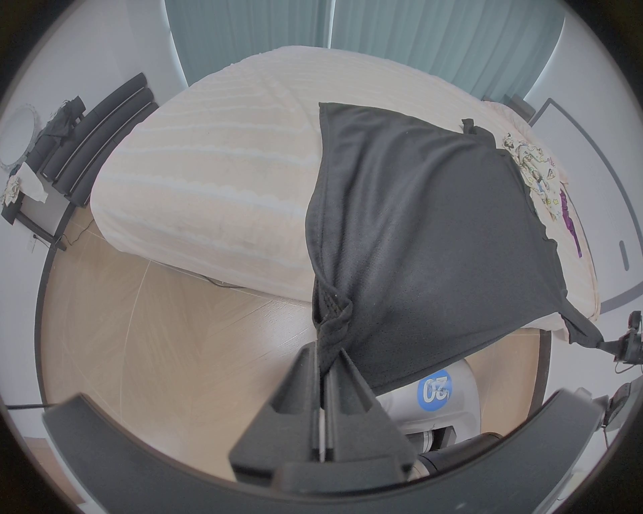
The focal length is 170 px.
Relative to the camera, point (162, 275) sits at a depth of fifty-seven centimetres.
Judging by eye, point (197, 339) is fifty centimetres from the camera.
The Euclidean distance from point (323, 192) to point (261, 153) measures twelve centimetres.
Point (288, 257) is at a depth of twenty-one centimetres.
